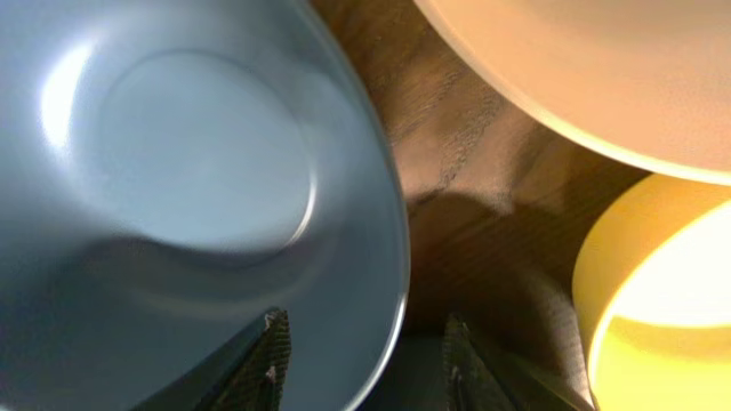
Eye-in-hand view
Distance of the yellow bowl near (661, 308) from the lens?
=> Approximately 148 mm.
Could you tell me how far apart point (170, 336) and the yellow bowl near (661, 308) really are?
=> Approximately 204 mm.
Camera-to-point (290, 58) range?
=> Approximately 125 mm.
Which is nearer to the camera, would you say: point (360, 39) or point (683, 129)?
=> Point (683, 129).
What's the depth to point (170, 336)?
=> Approximately 158 mm.
does point (181, 201) exceed 87 mm in distance from the camera
Yes or no?
=> Yes.
